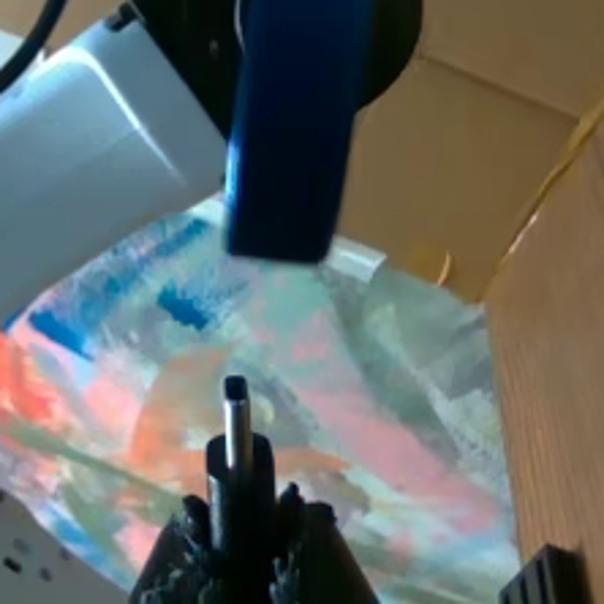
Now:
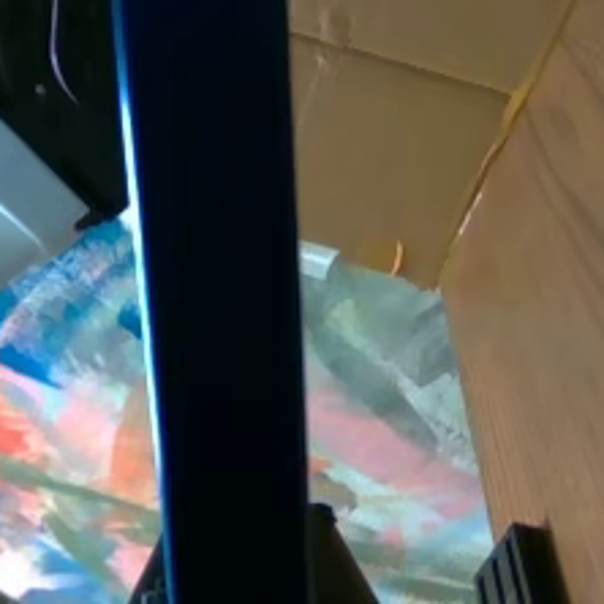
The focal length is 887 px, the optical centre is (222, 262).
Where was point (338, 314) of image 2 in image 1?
[377, 318]
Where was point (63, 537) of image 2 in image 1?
[75, 507]
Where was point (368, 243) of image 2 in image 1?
[417, 251]
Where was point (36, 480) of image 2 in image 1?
[56, 448]
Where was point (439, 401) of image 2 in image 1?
[466, 415]
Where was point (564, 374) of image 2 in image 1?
out of view
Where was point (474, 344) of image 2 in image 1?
[517, 363]
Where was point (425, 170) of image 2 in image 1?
[484, 184]
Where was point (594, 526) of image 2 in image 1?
out of view
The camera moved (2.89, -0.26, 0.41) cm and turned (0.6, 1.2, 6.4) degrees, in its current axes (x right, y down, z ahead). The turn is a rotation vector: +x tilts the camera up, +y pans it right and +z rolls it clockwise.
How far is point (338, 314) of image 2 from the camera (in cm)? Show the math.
Same point in image 1: (377, 318)
Lens distortion: small
Corrected for the turn = (377, 318) rotated by (-0.6, -1.2, -6.4) degrees = (364, 311)
Disparity in x = 364 − 338 = 26 px
Pixels from centre = 364 − 222 = 142 px
Depth = (focal length × move right − pixels from centre × move ahead) ÷ disparity = (887 × 2.89 − 142 × 0.41) ÷ 26 = (2563.43 − 58.22) ÷ 26 = 2505.21 ÷ 26 = 96.4 cm
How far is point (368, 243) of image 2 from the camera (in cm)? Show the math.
Same point in image 1: (417, 251)
Lens distortion: small
Corrected for the turn = (417, 251) rotated by (-0.6, -1.2, -6.4) degrees = (396, 240)
Disparity in x = 396 − 368 = 28 px
Pixels from centre = 396 − 222 = 174 px
Depth = (focal length × move right − pixels from centre × move ahead) ÷ disparity = (887 × 2.89 − 174 × 0.41) ÷ 28 = (2563.43 − 71.34) ÷ 28 = 2492.09 ÷ 28 = 89.0 cm
